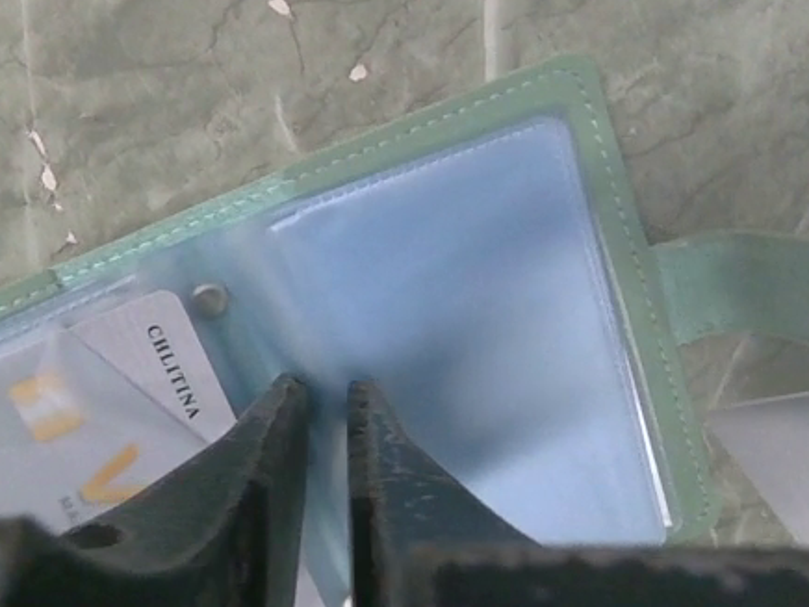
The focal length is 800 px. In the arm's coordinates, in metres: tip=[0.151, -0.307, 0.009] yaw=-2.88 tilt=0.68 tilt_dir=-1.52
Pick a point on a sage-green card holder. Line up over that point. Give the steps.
Sage-green card holder: at (435, 264)
Going straight down, the gripper lands at: (323, 381)
Gap right in the image ≈ 0.019 m
Gap up in the image ≈ 0.024 m
Image right, in the arm's axes = (cos(yaw), sin(yaw)) = (cos(-2.88), sin(-2.88)) = (-0.966, -0.259)
Image up, in the arm's axes = (-sin(yaw), cos(yaw)) = (0.259, -0.966)
Move = gap right × image right + gap up × image up = 0.019 × (-0.966, -0.259) + 0.024 × (0.259, -0.966) = (-0.012, -0.028) m
Goal = tip + move = (0.151, -0.307) + (-0.012, -0.028) = (0.139, -0.335) m
Distance to move = √((-0.012)² + (-0.028)²) = 0.030 m
Lined up to begin with (within 0.02 m)? 0.030 ≥ 0.02, so no
